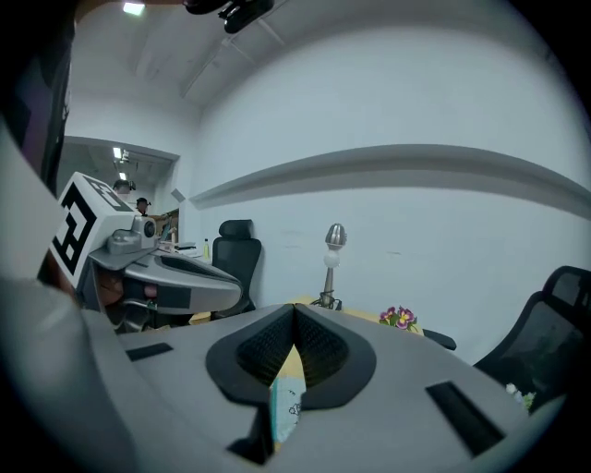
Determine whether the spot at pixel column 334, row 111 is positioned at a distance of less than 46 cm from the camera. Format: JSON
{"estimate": false}

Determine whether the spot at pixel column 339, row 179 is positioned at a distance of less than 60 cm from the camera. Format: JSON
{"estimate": false}

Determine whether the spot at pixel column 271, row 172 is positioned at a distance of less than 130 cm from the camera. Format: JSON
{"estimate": true}

